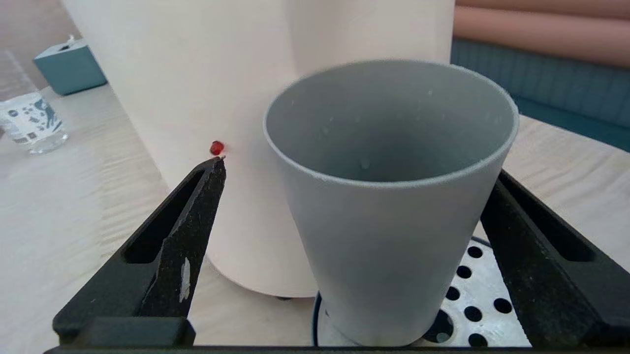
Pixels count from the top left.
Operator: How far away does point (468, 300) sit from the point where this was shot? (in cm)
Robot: 16.4 cm
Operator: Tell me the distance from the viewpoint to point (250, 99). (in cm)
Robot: 13.7 cm
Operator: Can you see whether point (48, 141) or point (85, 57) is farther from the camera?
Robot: Point (85, 57)
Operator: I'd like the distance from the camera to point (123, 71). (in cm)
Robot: 14.9 cm
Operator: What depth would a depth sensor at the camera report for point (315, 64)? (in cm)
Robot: 13.3 cm
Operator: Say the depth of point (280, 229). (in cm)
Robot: 18.0 cm
